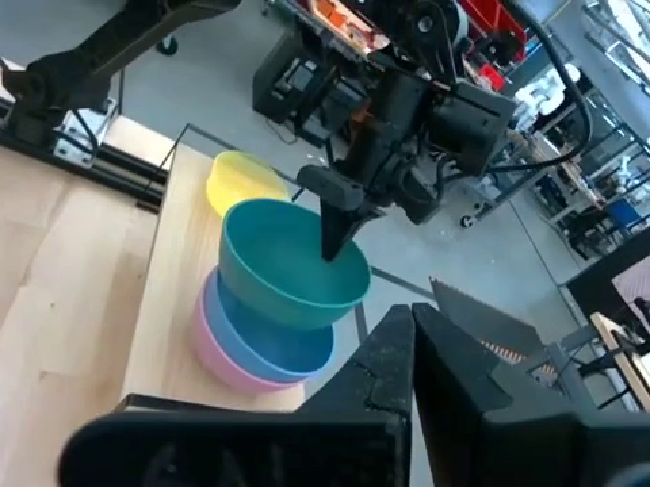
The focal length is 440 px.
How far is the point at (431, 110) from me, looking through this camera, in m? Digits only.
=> 0.397
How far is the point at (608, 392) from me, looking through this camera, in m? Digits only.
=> 2.752
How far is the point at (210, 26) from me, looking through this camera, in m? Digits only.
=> 3.253
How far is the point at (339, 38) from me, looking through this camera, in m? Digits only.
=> 2.780
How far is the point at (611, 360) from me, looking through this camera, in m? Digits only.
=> 2.257
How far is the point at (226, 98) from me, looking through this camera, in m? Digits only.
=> 2.819
